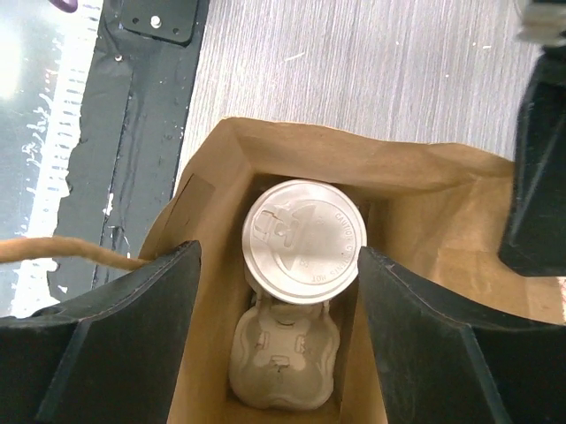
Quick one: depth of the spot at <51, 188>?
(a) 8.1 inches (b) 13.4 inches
b
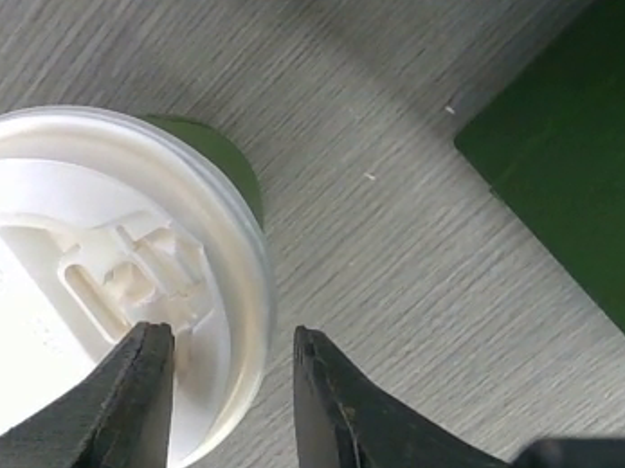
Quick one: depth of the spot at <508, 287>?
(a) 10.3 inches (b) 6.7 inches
a
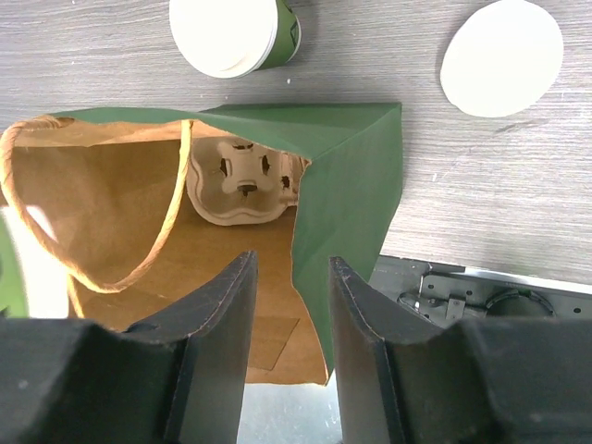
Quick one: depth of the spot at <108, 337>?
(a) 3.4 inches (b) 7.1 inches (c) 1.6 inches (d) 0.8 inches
c
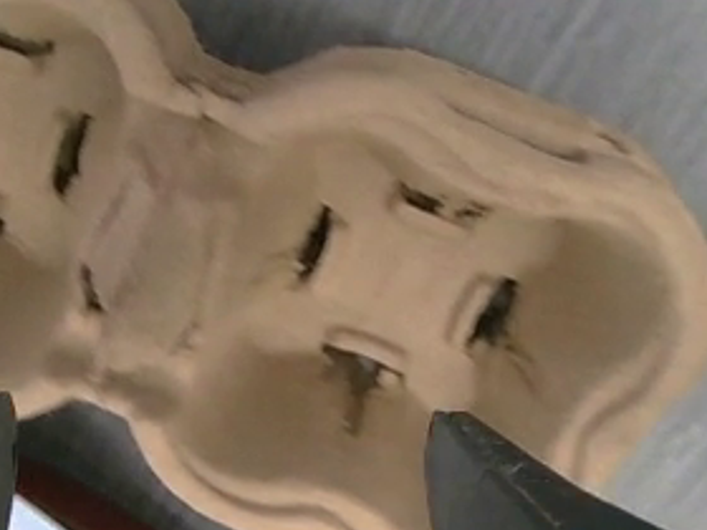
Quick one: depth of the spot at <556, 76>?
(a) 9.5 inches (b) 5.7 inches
a
